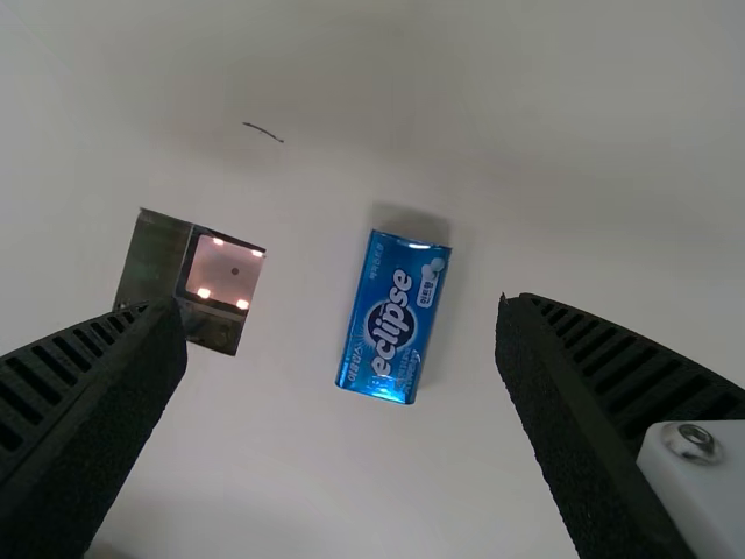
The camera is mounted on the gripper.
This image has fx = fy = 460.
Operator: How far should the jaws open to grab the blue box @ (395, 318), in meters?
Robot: 0.036
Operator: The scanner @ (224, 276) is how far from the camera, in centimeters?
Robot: 23.4
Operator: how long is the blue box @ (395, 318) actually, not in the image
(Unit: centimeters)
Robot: 7.4
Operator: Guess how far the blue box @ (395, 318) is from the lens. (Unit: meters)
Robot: 0.208
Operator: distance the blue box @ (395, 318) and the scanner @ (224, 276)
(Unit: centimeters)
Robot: 9.2
